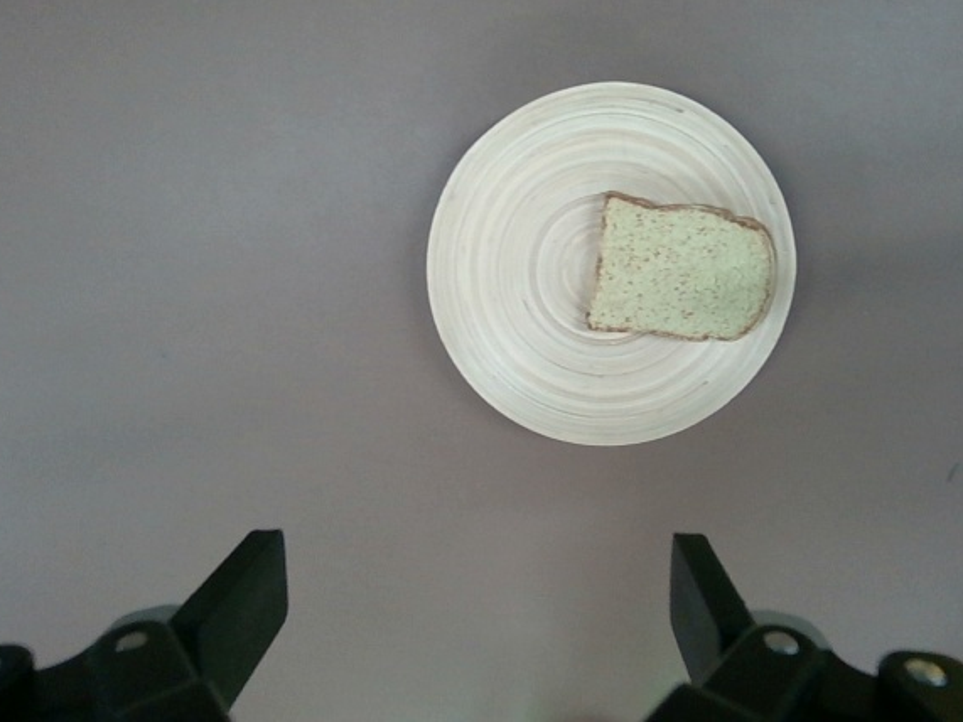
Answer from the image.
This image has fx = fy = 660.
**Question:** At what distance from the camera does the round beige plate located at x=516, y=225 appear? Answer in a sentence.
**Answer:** The range from the camera to the round beige plate located at x=516, y=225 is 56.0 centimeters.

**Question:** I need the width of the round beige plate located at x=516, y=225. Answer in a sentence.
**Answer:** The span of the round beige plate located at x=516, y=225 from edge to edge is 30.1 centimeters.

